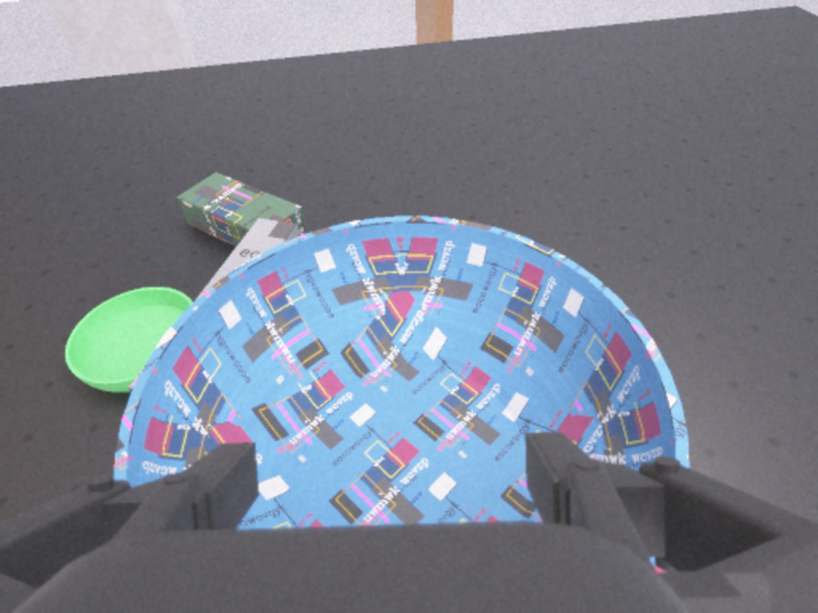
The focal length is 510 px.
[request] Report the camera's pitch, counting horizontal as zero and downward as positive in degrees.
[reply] 47°.
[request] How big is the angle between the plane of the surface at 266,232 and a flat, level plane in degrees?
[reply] 0°.
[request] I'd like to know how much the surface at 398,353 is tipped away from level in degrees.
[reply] 41°.
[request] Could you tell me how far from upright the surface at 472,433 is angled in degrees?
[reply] 90°.
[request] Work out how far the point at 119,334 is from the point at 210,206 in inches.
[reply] 4.0in.
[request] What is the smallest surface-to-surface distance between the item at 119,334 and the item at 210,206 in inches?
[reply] 2.2in.
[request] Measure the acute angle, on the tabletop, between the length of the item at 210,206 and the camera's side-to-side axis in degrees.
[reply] 33°.
